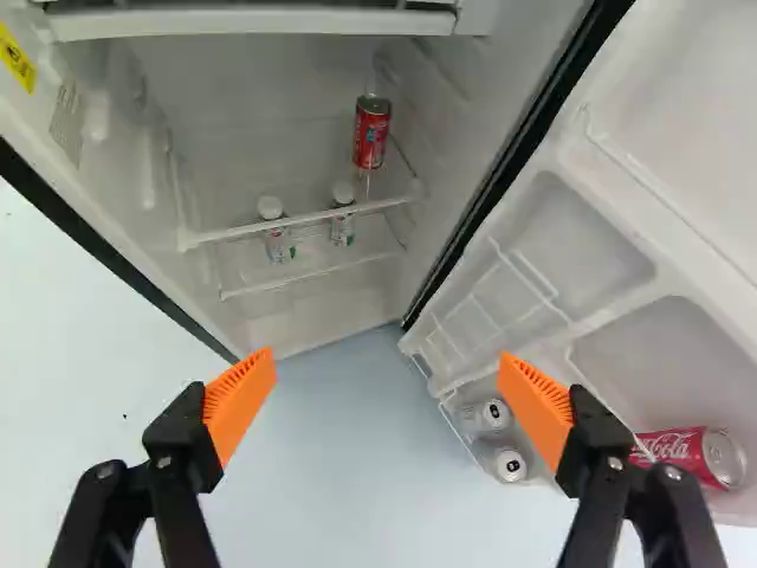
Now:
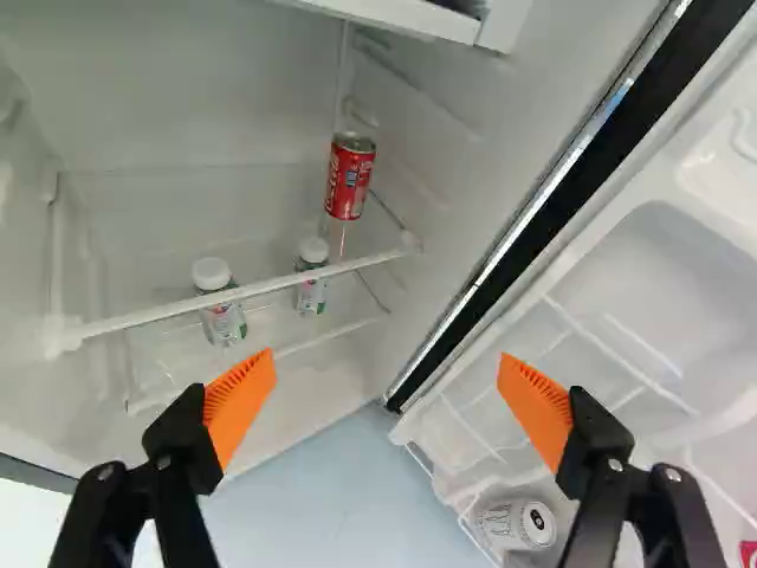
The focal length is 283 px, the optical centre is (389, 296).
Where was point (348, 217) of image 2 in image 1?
[370, 166]
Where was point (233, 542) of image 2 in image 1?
[283, 394]
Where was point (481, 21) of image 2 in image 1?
[457, 17]
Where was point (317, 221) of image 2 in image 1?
[352, 167]
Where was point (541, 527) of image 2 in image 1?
[496, 416]
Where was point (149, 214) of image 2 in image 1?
[227, 159]
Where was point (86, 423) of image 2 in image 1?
[201, 292]
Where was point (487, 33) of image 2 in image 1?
[462, 24]
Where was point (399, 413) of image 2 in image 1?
[407, 330]
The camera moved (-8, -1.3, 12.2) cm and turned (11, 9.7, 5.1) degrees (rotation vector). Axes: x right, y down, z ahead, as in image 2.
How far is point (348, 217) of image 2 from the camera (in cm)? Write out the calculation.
Same point in image 1: (370, 166)
Lens distortion: small
Without the rotation = (370, 166) rotated by (-11, -9.7, -5.1) degrees = (315, 229)
Shift in x = 315 − 348 = -33 px
Pixels from centre = 315 − 389 = -74 px
Depth = (focal length × move right − pixels from centre × move ahead) ÷ shift = (283 × (-8) − (-74) × 12.2) ÷ (-33) = (-2264 − (-902.8)) ÷ (-33) = -1361.2 ÷ (-33) = 41.2 cm
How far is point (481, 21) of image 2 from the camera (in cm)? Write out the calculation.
Same point in image 1: (457, 17)
Lens distortion: too large to triangulate
Estimated depth ≈ 21.8 cm
